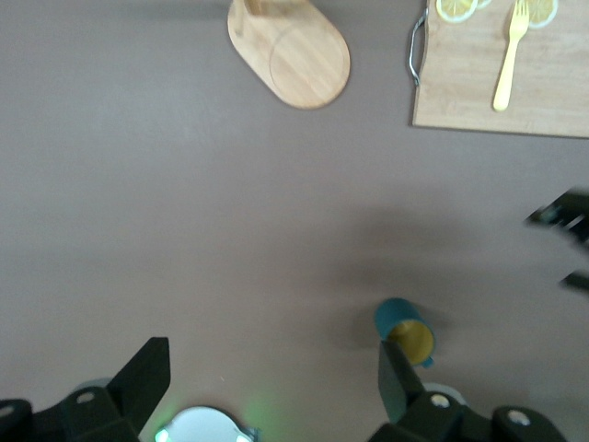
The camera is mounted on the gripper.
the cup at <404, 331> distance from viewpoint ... 24 inches.
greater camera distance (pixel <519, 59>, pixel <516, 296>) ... Pixel <516, 296>.
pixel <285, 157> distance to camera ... 24 inches.
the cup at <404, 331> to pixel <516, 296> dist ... 9 inches.
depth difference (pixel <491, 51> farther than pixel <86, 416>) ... 18 inches.
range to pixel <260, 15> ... 22 inches.
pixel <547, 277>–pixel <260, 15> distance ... 26 inches.
